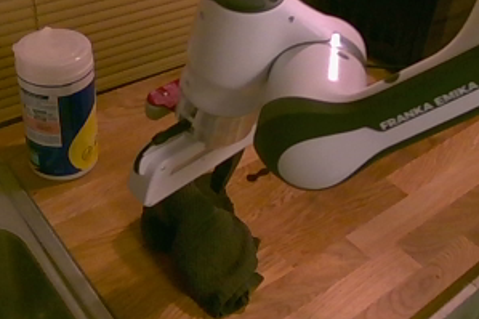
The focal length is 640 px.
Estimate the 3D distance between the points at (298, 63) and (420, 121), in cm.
12.3
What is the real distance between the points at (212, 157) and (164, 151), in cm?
8.5
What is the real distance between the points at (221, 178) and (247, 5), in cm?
32.3
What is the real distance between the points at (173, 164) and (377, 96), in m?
0.246
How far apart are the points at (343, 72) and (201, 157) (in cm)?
20.9
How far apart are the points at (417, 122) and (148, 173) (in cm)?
28.4
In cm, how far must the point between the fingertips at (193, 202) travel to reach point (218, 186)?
4.0
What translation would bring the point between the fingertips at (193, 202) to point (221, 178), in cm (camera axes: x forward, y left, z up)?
0.2, -3.7, 3.1
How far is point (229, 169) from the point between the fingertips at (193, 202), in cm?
6.8
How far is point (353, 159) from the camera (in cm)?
54.1
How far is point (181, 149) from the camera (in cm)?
66.5
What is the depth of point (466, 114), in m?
0.515
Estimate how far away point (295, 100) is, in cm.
54.8
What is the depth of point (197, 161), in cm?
70.6
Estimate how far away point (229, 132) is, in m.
0.660
